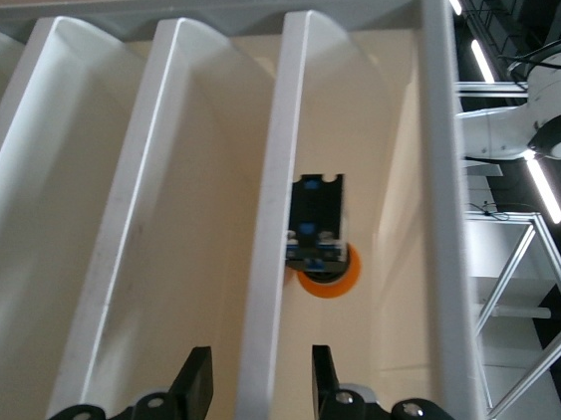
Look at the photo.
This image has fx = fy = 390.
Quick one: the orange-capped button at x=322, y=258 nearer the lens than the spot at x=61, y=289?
Yes
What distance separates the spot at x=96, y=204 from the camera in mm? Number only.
244
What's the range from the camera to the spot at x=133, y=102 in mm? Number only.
261
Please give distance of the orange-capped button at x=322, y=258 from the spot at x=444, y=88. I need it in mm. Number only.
91
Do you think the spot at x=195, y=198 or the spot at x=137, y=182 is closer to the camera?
spot at x=137, y=182
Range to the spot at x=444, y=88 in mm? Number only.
163
